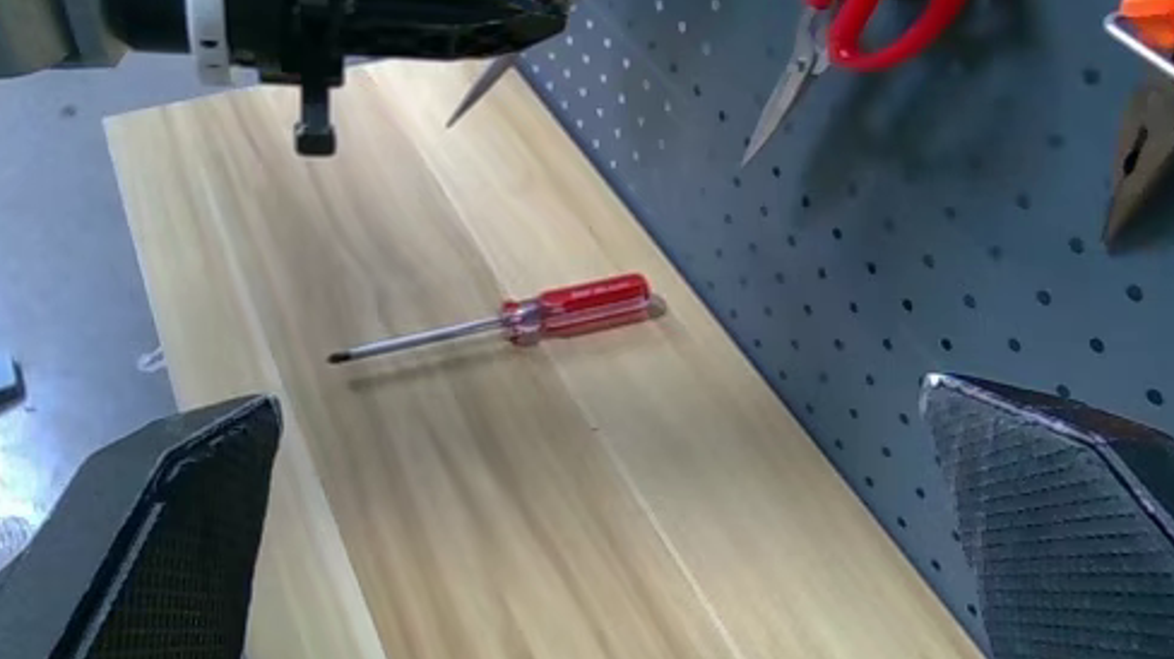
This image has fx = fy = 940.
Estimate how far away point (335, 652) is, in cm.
39.3
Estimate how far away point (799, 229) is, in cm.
45.1
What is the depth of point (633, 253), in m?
0.577
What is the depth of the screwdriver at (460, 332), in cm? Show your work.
True span ~ 18.9 cm
Edge pixels: (328, 360), (656, 293)
Span in the image = sqrt((656 - 328)**2 + (360 - 293)**2) = 335 px
Depth = focal length * true span / span in the image = 940 * 18.9 / 335 = 53.0 cm
